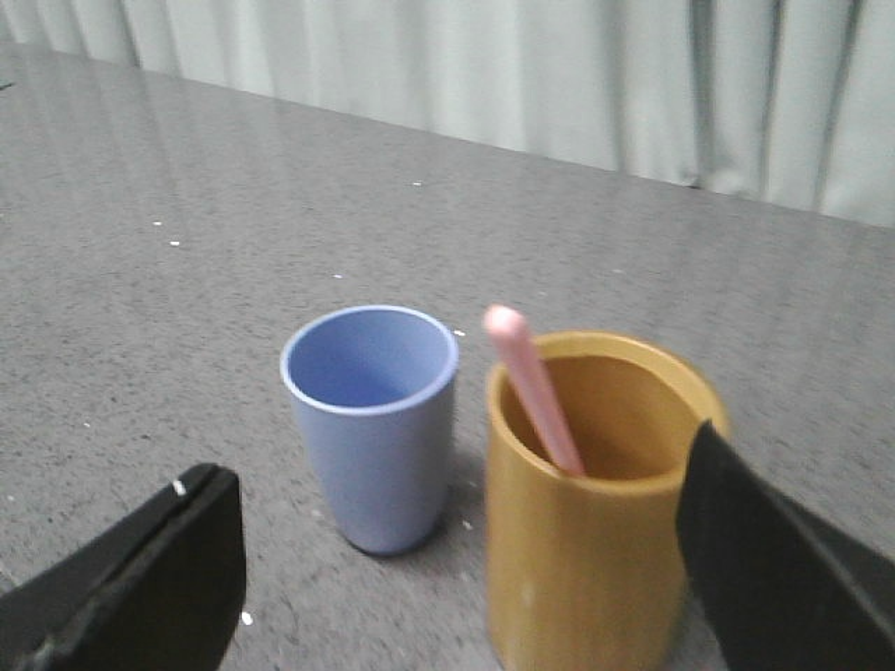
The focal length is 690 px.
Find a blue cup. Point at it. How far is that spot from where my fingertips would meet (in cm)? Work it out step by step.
Where the fingertips would meet: at (460, 508), depth ~ 11.7 cm
Blue cup: at (368, 371), depth ~ 34.8 cm
Ahead = object depth - fingertip depth = 34.8 - 11.7 = 23.1 cm
Right of the fingertips ~ -4.1 cm
Down from the fingertips ~ -0.6 cm
Total distance = sqrt(ahead**2 + right**2 + down**2) = sqrt(23.1**2 + (-4.1)**2 + (-0.6)**2) = 23.5 cm
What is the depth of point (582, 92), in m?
0.73
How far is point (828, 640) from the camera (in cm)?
7.4
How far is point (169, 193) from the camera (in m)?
0.72
